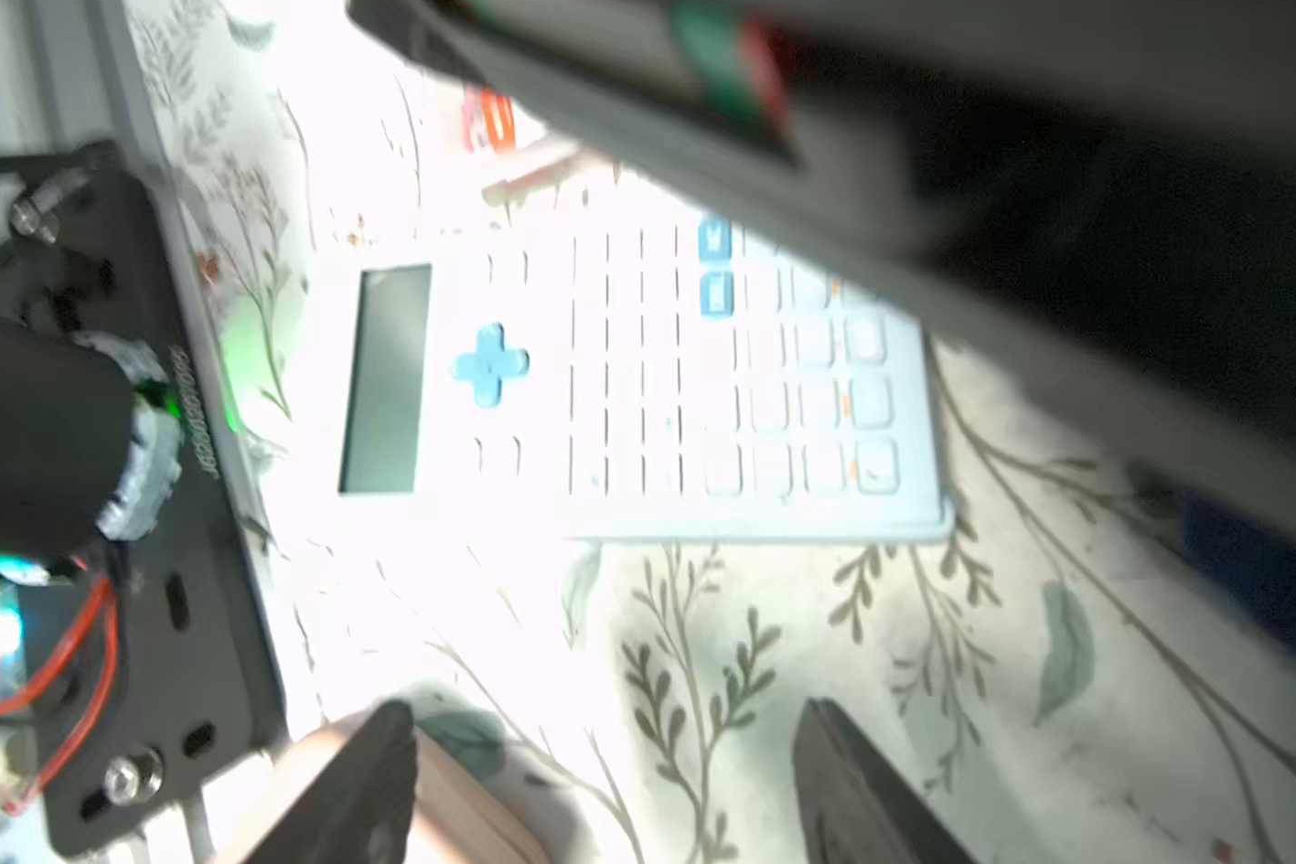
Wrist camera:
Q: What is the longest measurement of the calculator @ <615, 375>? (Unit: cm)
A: ~17.6 centimeters.
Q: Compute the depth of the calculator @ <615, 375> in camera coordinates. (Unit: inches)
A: ~6.2 inches.
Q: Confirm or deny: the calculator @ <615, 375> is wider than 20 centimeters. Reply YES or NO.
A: NO.
